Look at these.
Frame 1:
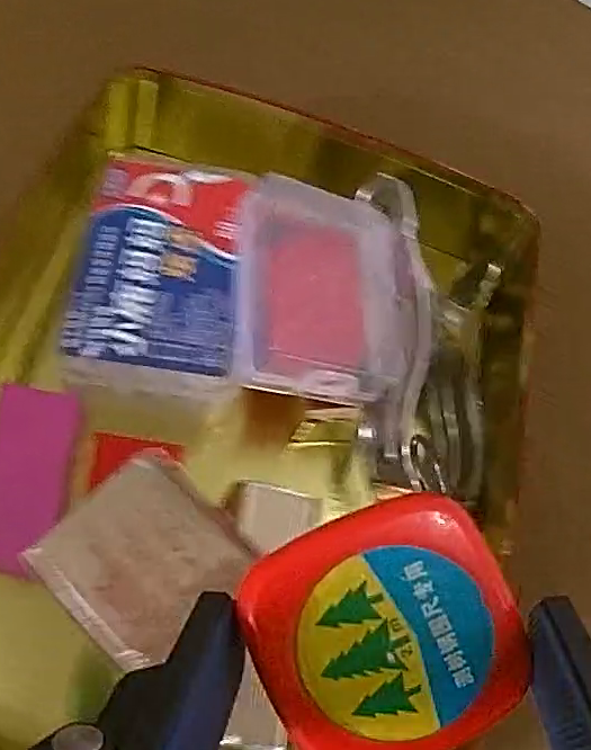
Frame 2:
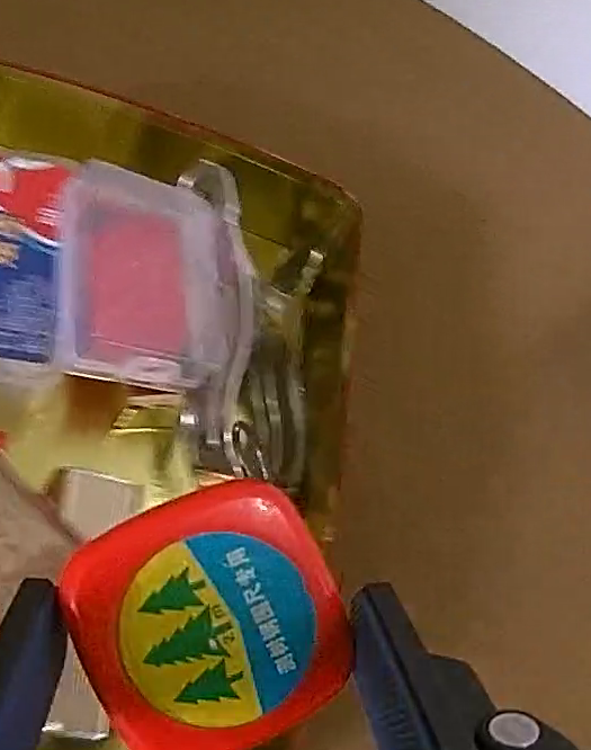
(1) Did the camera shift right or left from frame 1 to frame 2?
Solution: Right
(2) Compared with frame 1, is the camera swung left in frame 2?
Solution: No
